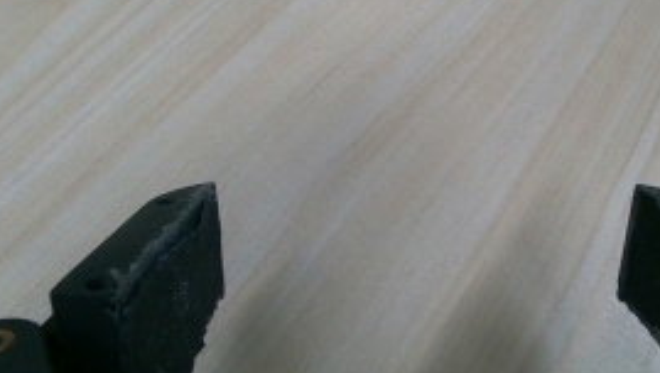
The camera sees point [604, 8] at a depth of 0.158 meters.
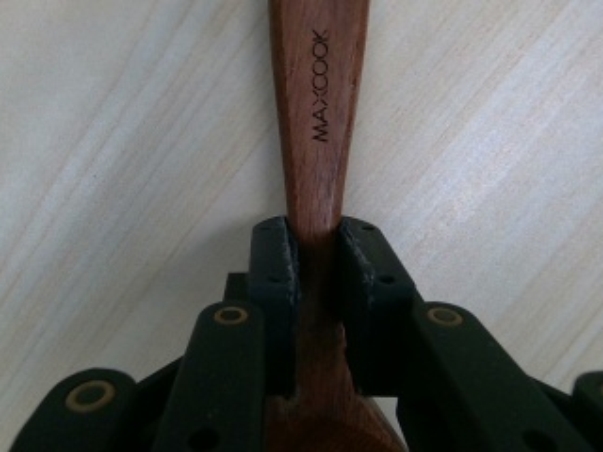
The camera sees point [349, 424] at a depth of 0.090 meters.
